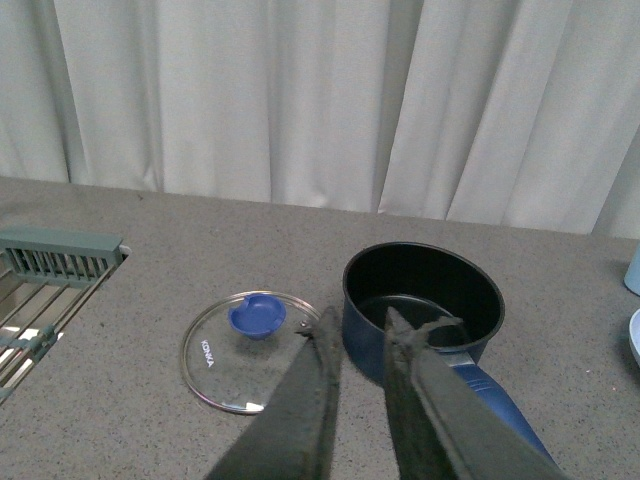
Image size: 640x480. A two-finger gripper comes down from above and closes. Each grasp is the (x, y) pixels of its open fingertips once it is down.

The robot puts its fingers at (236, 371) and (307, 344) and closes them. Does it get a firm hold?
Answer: No

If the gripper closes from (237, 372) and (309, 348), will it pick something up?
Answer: No

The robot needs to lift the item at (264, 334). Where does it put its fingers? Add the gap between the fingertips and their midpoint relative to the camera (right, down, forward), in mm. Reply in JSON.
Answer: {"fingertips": [[219, 337], [295, 331]], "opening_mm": 82, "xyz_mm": [-67, 96, 436]}

